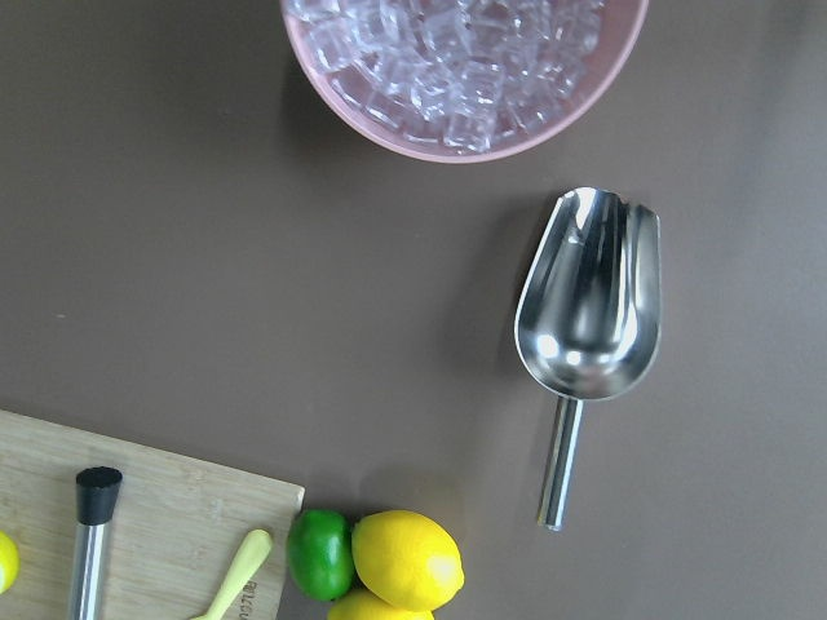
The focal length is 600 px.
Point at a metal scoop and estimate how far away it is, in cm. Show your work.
Location: (587, 323)
Opposite edges: (516, 339), (637, 380)
Apparent size = sqrt((637 - 516)**2 + (380 - 339)**2) = 128 px
True size ~ 8.8 cm
Depth = focal length * true size / apparent size = 600 * 8.8 / 128 = 41.2 cm
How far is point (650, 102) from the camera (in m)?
0.418
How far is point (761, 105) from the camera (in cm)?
41.5
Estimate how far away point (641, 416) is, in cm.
45.9
